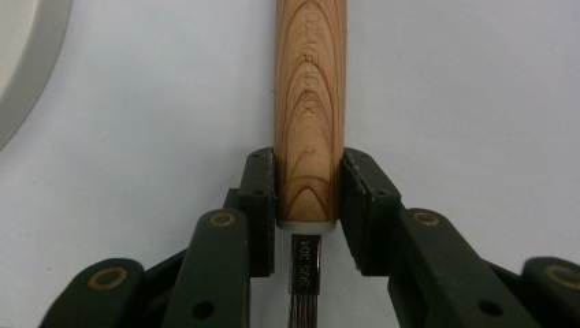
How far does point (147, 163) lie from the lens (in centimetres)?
10.5

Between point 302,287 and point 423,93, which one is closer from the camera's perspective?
point 302,287

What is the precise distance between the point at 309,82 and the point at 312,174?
26 millimetres

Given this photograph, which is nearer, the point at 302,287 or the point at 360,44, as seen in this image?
the point at 302,287

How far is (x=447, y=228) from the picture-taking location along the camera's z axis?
68 mm

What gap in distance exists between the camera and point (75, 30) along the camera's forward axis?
0.332 ft

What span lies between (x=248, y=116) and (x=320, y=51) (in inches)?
1.41

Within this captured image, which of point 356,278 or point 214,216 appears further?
point 356,278

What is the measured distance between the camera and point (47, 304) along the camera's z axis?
0.104 meters

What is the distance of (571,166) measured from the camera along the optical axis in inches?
4.62

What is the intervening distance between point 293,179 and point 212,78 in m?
0.049

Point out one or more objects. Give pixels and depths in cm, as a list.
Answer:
- metal shaft (305, 272): 8.5 cm
- handle (309, 103): 8.5 cm

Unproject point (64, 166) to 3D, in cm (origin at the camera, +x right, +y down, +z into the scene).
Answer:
(-7.8, 0.0, 10.3)

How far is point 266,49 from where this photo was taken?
4.18 inches

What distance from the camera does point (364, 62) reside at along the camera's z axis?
10.9 centimetres

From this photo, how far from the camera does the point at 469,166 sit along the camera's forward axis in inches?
4.49

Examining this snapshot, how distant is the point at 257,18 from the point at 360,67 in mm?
41

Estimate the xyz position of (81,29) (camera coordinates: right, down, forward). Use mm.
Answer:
(-71, -47, 101)
